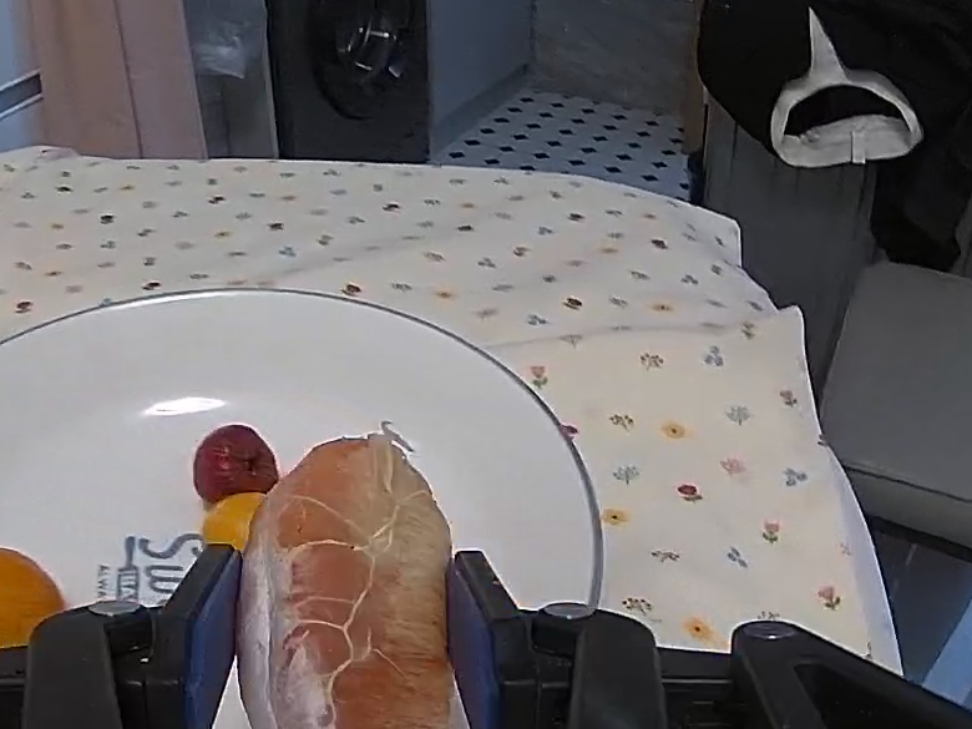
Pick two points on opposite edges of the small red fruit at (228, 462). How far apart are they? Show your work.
Actual size: about 2.3 cm
Endpoints: (192, 470), (272, 453)
Size in pixels = sqrt((272 - 192)^2 + (470 - 453)^2) = 82 px
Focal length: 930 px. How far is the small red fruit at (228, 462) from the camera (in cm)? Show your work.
Depth = focal length * actual size / size in pixels = 930 * 2.3 / 82 = 26.1 cm
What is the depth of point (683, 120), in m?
2.449
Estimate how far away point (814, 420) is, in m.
0.283
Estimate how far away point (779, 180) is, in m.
1.023
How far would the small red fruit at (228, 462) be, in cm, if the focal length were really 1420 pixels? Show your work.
Depth = focal length * actual size / size in pixels = 1420 * 2.3 / 82 = 39.8 cm
